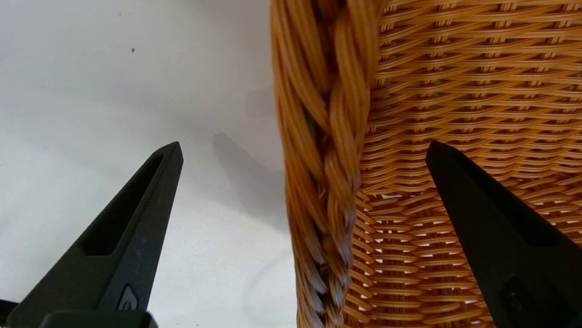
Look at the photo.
### Depth estimate for the surface at x=237, y=192, please. Answer in a sentence.
The camera is separated from the surface at x=237, y=192 by 18.5 centimeters.

### How far would I have to move to get from the surface at x=237, y=192 to the surface at x=169, y=79 in a straight line? Answer in a sentence.
The Euclidean distance from the surface at x=237, y=192 to the surface at x=169, y=79 measures 7.4 centimeters.

### Work out how far the surface at x=468, y=84 is from the camera's viewpoint. Answer in a sentence.
The surface at x=468, y=84 lies at roughly 14.3 centimeters from the camera.

### Let me know the depth of the surface at x=166, y=133. Answer in a sentence.
In camera coordinates, the surface at x=166, y=133 has a depth of 15.5 centimeters.

### How far does the surface at x=101, y=144 lie from the point of view of this shot? Answer in a sentence.
In camera coordinates, the surface at x=101, y=144 has a depth of 15.5 centimeters.

### Could you estimate how far the surface at x=169, y=79 is from the camera? Tell me briefly.
The depth at the surface at x=169, y=79 is 13.8 centimeters.

### distance from camera to the surface at x=258, y=93? Answer in a sentence.
The distance between the lens and the surface at x=258, y=93 is 14.7 centimeters.

### How far is it from the surface at x=580, y=4 over to the surface at x=468, y=84? Answer in a sentence.
The direct distance between the surface at x=580, y=4 and the surface at x=468, y=84 works out to 4.6 centimeters.

